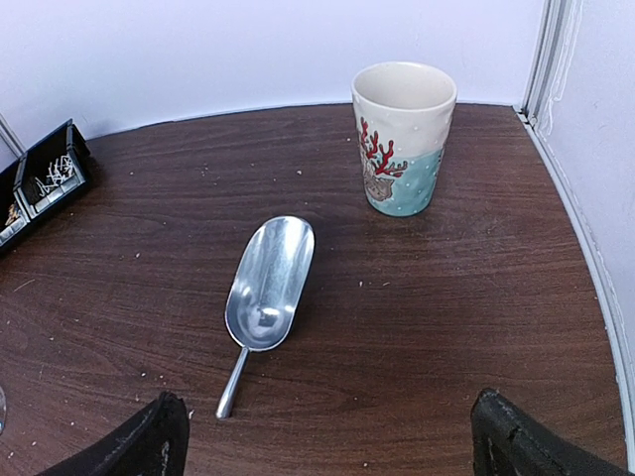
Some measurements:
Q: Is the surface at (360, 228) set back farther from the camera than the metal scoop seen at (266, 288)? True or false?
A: True.
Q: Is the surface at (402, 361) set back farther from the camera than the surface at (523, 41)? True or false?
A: False.
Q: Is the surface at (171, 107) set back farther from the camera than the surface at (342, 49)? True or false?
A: True.
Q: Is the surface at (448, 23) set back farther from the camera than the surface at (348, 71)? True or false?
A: False.
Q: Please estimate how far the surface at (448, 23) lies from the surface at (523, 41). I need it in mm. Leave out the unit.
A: 126
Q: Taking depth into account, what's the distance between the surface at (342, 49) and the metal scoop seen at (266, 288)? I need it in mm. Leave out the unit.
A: 376
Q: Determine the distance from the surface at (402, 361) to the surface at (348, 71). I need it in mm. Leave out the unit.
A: 423
